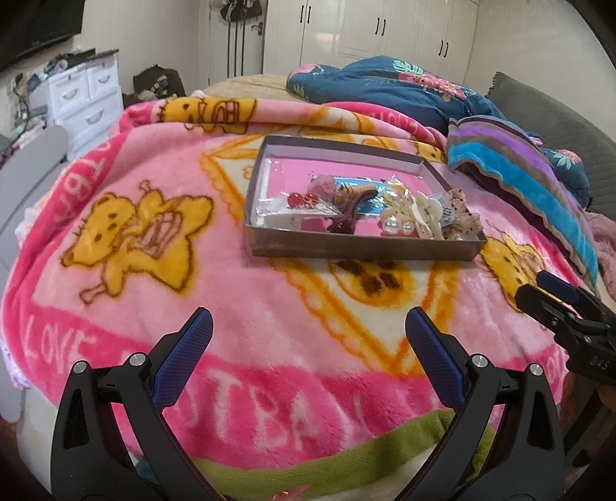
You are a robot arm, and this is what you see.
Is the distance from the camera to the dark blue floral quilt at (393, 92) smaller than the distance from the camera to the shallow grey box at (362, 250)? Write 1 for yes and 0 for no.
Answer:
0
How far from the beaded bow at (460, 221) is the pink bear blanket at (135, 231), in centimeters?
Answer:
roughly 42 centimeters
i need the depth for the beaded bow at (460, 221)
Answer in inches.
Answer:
roughly 11 inches
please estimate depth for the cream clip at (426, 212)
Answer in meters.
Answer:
roughly 0.26 meters
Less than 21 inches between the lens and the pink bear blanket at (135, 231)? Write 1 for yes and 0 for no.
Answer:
1
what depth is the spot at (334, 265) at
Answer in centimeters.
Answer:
roughly 24 centimeters
